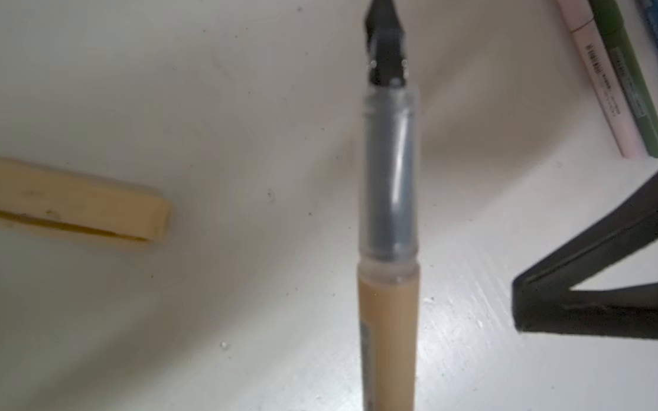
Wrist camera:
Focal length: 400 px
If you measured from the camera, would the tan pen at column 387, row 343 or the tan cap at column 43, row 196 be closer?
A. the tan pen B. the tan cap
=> A. the tan pen
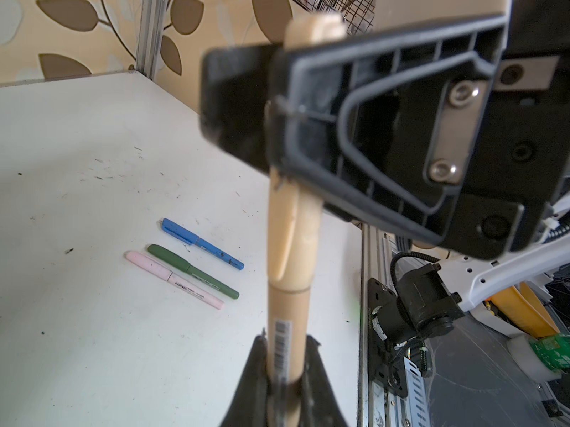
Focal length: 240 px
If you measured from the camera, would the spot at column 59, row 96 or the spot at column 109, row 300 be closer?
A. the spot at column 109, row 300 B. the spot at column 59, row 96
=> A. the spot at column 109, row 300
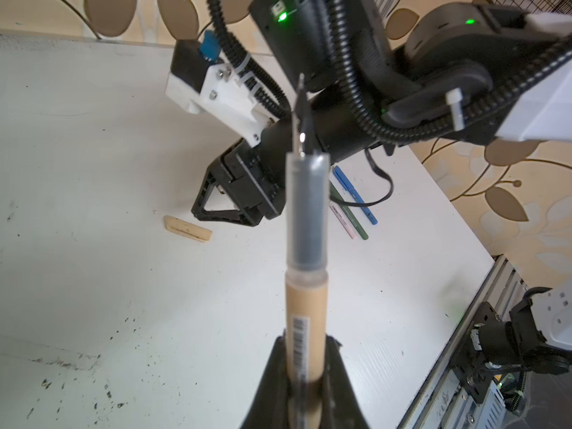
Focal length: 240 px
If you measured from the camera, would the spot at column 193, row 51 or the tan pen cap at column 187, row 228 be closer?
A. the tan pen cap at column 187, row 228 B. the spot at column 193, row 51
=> B. the spot at column 193, row 51
